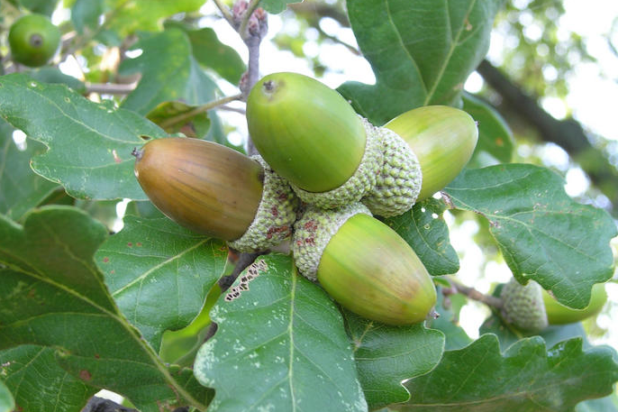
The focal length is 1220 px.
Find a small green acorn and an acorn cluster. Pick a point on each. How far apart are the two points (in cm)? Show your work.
Small green acorn: at (217, 192), depth ≈ 21.2 cm
Acorn cluster: at (319, 188), depth ≈ 21.0 cm
Gap across the image ≈ 1.8 cm
Depth gap = 21.2 - 21.0 = 0.2 cm
Distance = sqrt(gap across the image^2 + depth gap^2) = sqrt(1.8^2 + 0.2^2) = 1.8 cm
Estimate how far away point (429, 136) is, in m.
0.221
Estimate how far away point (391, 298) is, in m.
0.206
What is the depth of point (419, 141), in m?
0.220
